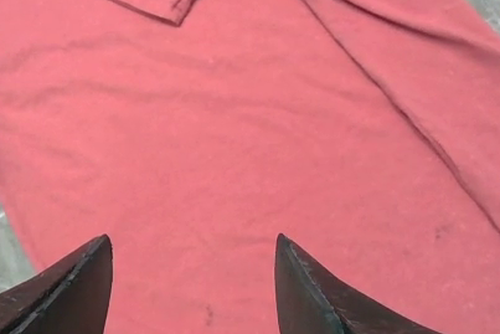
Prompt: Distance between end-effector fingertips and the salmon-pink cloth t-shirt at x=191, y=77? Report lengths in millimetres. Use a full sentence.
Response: From the end effector fingertips to the salmon-pink cloth t-shirt at x=191, y=77 it is 274 mm.

